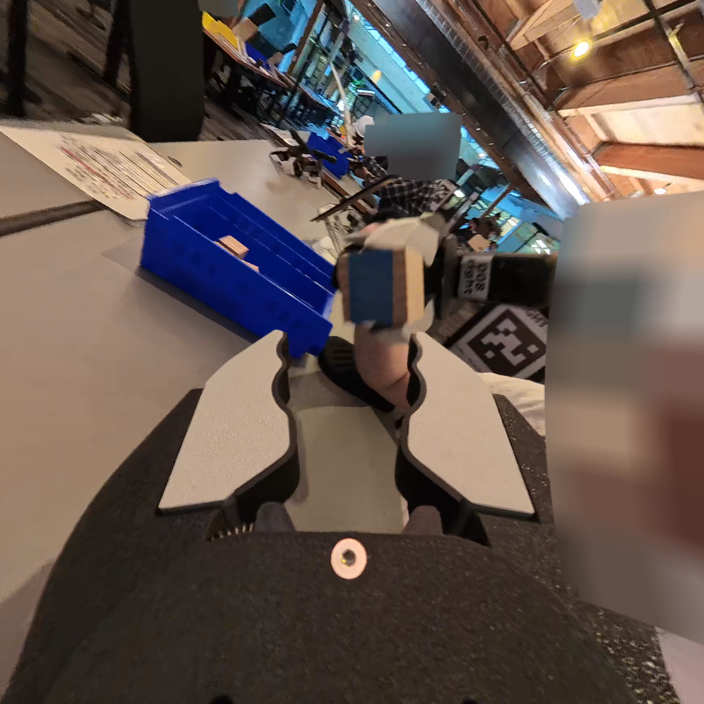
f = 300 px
[INFO] est. distance the printed sheet at [110, 167] to the blue bin at [228, 282]: 348 millimetres
[INFO] excess range of the printed sheet at [110, 167] relative to the surface at [432, 282]: 268 millimetres
[INFO] camera proximity the blue bin at [228, 282] vs the surface at [293, 629]: the surface at [293, 629]
[INFO] deeper of the surface at [14, 631] and the surface at [596, 124]: the surface at [596, 124]
[INFO] nearest to cam (the surface at [488, 255]|the surface at [617, 78]): the surface at [488, 255]
